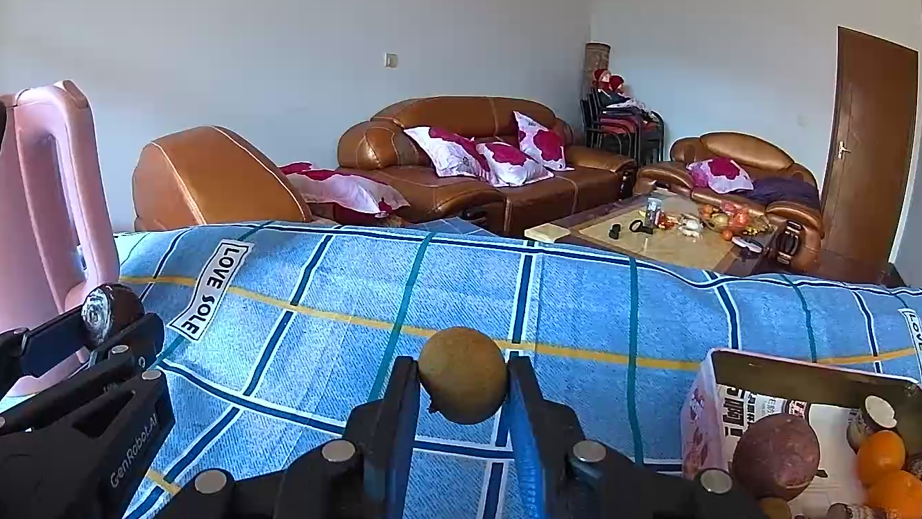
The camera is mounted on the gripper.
Question: gripper aperture needed for the tan round fruit at 462,370?
Answer: 2.2 centimeters

Question: What's the 3D distance the tan round fruit at 462,370 to the blue checked tabletop cloth at 320,308?
A) 41.8 centimeters B) 20.7 centimeters C) 84.3 centimeters D) 170.2 centimeters
Answer: B

Question: Along the viewing direction, how far away is the tan round fruit at 462,370?
A) 3.7 centimeters B) 2.2 centimeters C) 6.3 centimeters D) 10.7 centimeters
Answer: D

Question: Find the distance between the blue checked tabletop cloth at 320,308 and the camera.
A) 57.8 centimeters B) 28.9 centimeters
Answer: B

